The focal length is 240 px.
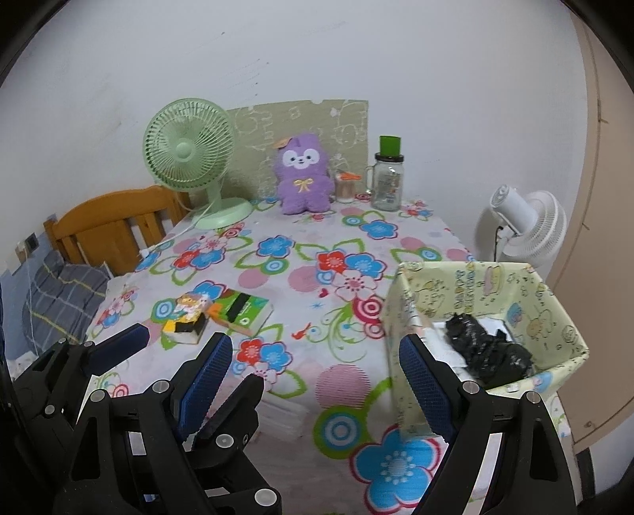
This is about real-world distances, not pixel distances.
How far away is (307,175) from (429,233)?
31.6 centimetres

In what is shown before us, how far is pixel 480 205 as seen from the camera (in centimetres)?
71.0

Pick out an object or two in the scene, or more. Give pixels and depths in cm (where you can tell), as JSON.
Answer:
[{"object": "purple plush toy", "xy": [302, 178], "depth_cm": 56.1}, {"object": "green tissue pack", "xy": [241, 309], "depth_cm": 30.7}, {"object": "white fan", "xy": [527, 226]}, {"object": "pale yellow fabric box", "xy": [475, 288], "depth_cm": 24.6}, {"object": "small cartoon-printed pack", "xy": [186, 312], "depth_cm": 30.4}]

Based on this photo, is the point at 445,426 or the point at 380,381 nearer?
the point at 445,426

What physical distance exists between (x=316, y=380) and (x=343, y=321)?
3.62 inches

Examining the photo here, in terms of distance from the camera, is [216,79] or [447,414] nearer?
[447,414]

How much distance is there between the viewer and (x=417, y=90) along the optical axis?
1.669ft

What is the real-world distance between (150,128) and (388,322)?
57.7 cm

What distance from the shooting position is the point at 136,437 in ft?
0.562

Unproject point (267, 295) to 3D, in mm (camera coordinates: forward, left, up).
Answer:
(362, 71, -36)

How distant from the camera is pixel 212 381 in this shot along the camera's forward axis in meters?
0.088

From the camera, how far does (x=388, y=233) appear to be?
0.497m

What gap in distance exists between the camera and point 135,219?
2.302ft

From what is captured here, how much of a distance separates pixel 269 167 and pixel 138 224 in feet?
1.739

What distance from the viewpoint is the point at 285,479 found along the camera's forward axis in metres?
0.160

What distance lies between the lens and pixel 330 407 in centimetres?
22.0

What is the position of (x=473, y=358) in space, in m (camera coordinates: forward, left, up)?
(0.193, -0.157, -0.086)

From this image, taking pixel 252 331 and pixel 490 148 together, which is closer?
pixel 252 331
